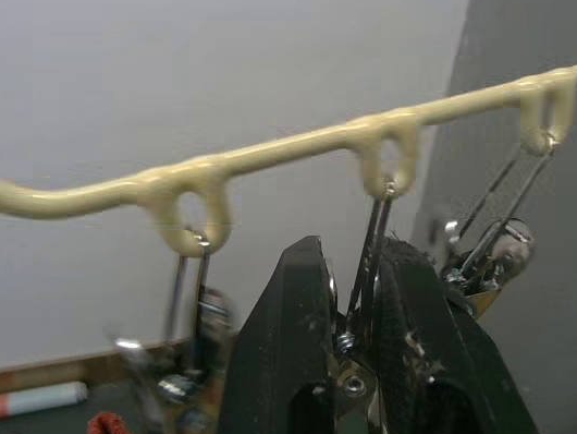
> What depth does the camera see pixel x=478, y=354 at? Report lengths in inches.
2.6 inches
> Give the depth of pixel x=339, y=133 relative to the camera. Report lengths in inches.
3.5 inches
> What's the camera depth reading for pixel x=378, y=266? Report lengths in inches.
3.3 inches
